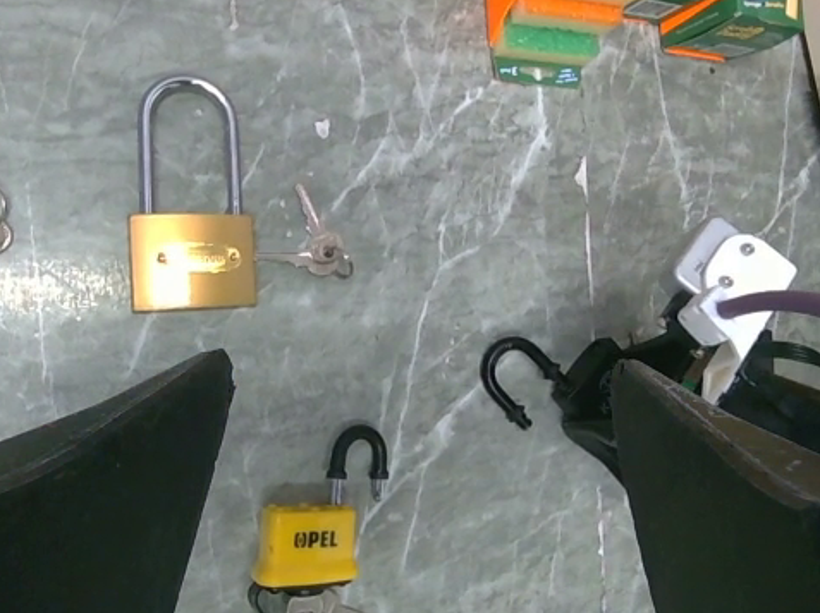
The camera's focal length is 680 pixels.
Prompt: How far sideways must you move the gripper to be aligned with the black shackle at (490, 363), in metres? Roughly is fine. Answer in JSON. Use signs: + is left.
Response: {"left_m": -0.03}

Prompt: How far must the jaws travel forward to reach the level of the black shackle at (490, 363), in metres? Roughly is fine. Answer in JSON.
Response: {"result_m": 0.14}

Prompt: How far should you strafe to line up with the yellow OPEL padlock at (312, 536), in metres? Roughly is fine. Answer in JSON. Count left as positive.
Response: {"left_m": 0.06}

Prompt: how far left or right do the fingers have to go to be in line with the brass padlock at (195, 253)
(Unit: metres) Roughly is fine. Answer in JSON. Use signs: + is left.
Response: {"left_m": 0.11}

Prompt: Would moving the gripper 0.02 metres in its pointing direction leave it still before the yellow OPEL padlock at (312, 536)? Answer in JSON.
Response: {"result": true}

